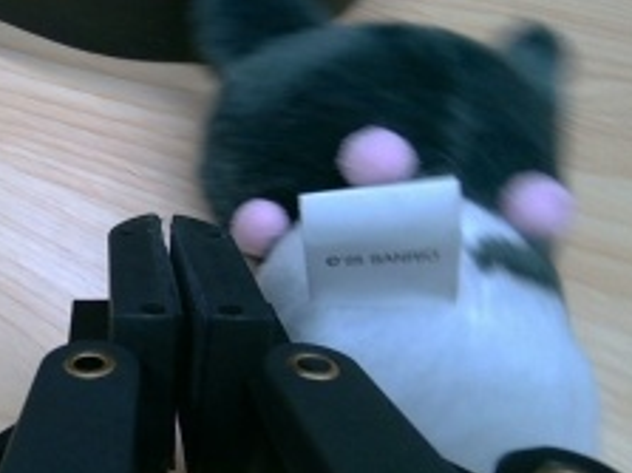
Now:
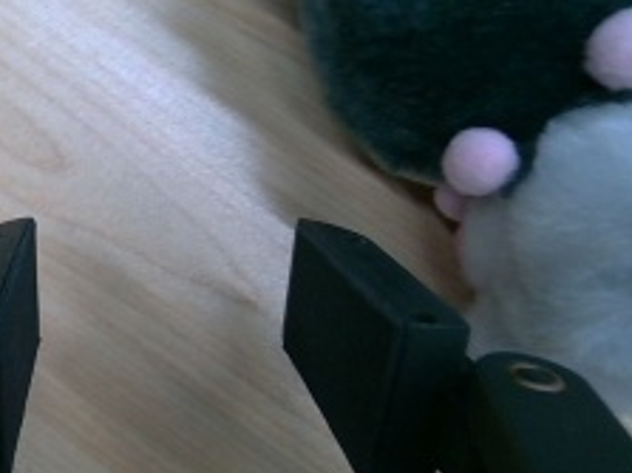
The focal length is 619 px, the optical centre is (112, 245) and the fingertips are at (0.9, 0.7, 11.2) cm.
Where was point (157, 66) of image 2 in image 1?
[69, 261]
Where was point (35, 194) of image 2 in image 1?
out of view
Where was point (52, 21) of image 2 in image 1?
out of view
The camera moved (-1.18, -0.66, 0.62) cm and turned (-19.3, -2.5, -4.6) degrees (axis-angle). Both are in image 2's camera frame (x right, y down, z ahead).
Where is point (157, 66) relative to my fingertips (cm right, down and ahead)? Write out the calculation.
In image 1: (69, 261)
Lens distortion: small
Without the rotation = (69, 261) rotated by (19.3, 2.5, 4.6) degrees = (102, 44)
Disparity in x = 102 - 157 = -55 px
Pixels from centre = 102 - 112 = -10 px
Depth = (focal length · move right - pixels from centre · move ahead) / disparity = (619 · (-1.18) - (-10) · 0.62) / (-55) = (-730.42 - (-6.2)) / (-55) = -724.22 / (-55) = 13.2 cm
Right of the camera = (x - centre x) · depth / focal length = (157 - 112) · 13.2 / 619 = 1.0 cm
Down from the camera = (y - centre y) · depth / focal length = (66 - 245) · 13.2 / 619 = -3.8 cm
From the fingertips = (right, down, depth) - fingertips = (1.0, -3.8, 13.2) - (0.9, 0.7, 11.2) = (0.1, -4.5, 2.0) cm
Would the fingertips close on that exact spot? no
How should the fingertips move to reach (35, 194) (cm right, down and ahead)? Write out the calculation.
In image 1: out of view, so can't triangulate
Estimated depth ≈ 12.6 cm
Right of the camera = (x - centre x) · depth / focal length = (35 - 112) · 12.6 / 619 = -1.6 cm
Down from the camera = (y - centre y) · depth / focal length = (194 - 245) · 12.6 / 619 = -1.0 cm
From the fingertips = (right, down, depth) - fingertips = (-1.6, -1.0, 12.6) - (0.9, 0.7, 11.2) = (-2.5, -1.7, 1.4) cm
Would the fingertips close on that exact spot? no
